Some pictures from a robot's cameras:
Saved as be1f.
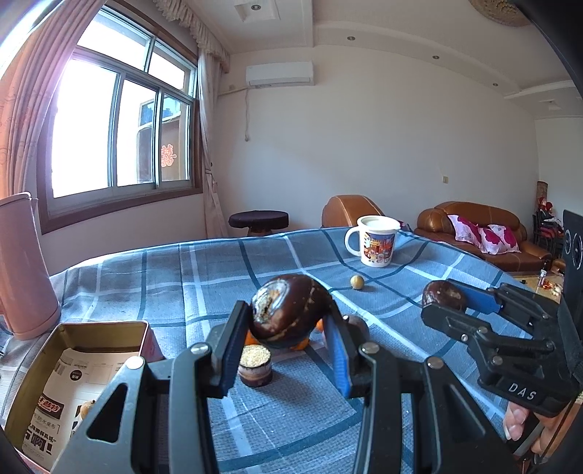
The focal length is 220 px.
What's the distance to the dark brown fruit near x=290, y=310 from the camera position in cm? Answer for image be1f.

9.7 centimetres

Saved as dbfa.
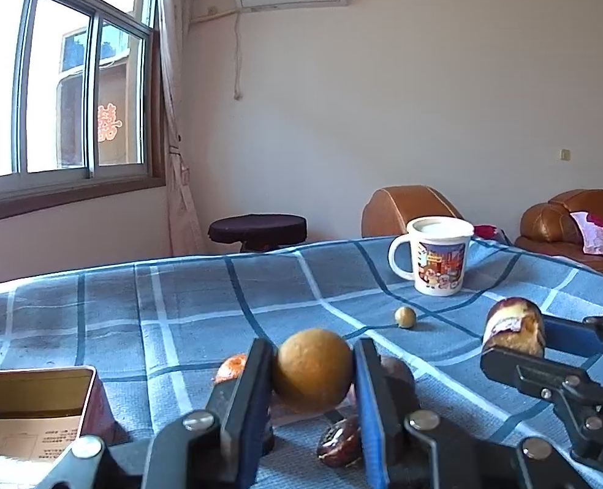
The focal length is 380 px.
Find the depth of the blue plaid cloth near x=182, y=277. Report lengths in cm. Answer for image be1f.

37.7 centimetres

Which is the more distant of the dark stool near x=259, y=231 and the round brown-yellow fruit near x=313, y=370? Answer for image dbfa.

the dark stool

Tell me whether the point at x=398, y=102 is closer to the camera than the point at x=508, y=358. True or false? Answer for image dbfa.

false

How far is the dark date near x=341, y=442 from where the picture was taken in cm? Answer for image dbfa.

19.9 centimetres

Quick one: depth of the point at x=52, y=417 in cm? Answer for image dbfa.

23.4 centimetres

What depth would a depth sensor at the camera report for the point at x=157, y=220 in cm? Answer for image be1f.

156.1 centimetres

